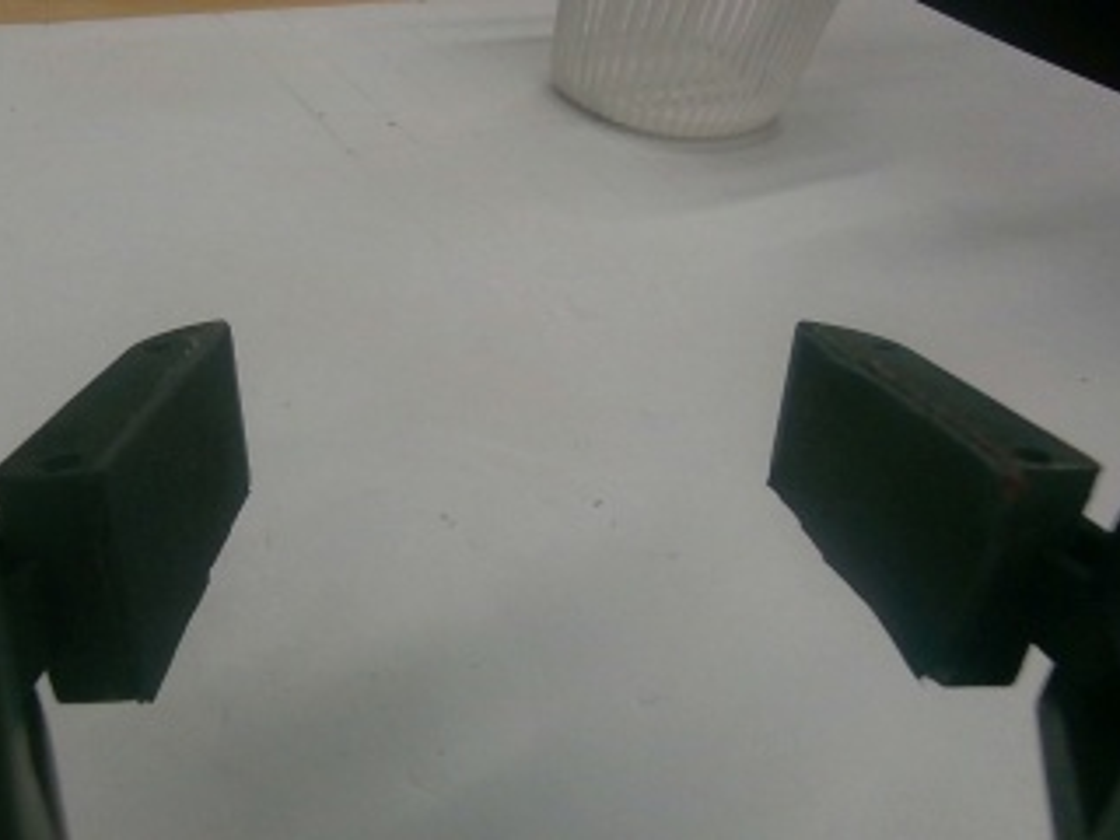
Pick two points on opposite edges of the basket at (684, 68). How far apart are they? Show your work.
True span ≈ 11.9 cm
Edges: (551, 70), (803, 70)
Span in pixels = 803 − 551 = 252 px
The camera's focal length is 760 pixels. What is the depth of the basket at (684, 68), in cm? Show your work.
Depth = focal length × true span / span in pixels = 760 × 11.9 / 252 = 35.9 cm
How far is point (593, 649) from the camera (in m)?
0.168
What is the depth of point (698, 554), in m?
0.191
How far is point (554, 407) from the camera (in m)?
0.219
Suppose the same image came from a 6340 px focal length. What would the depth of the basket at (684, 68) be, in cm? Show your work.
Depth = focal length × true span / span in pixels = 6340 × 11.9 / 252 = 299.4 cm
